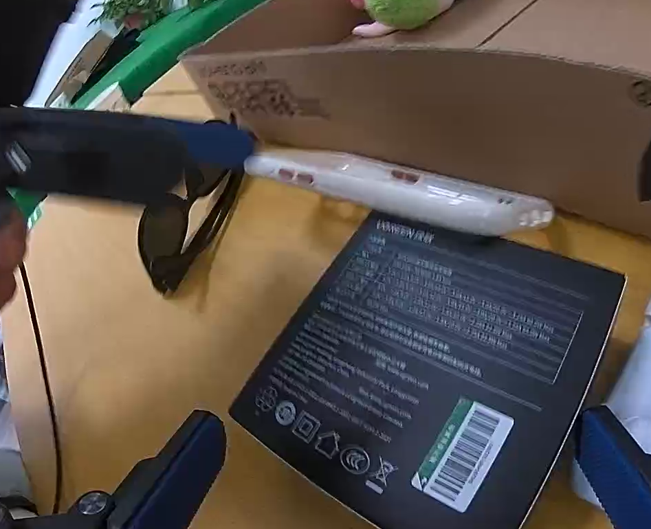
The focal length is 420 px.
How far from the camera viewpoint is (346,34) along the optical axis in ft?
1.183

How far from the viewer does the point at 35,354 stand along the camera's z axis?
0.984ft

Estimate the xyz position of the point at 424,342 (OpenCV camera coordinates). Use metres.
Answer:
(0.028, 0.022, 0.119)

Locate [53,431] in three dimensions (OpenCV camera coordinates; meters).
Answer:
(-0.187, 0.104, 0.229)

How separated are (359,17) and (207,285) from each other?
0.964ft

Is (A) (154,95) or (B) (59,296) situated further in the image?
(A) (154,95)

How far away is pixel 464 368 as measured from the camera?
0.108m

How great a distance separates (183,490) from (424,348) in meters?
0.075

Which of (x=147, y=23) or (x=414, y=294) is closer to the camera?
(x=414, y=294)

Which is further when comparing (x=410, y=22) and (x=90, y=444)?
(x=410, y=22)

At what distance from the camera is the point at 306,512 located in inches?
5.20

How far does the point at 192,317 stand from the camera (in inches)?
8.67

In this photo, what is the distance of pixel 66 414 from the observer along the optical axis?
0.758ft

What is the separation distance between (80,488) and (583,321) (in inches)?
9.97

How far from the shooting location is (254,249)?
9.10 inches

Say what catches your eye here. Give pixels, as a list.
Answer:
- black box [431,382]
- cardboard carton [534,114]

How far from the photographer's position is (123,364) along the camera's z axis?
22.7 centimetres

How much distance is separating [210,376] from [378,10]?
0.980ft
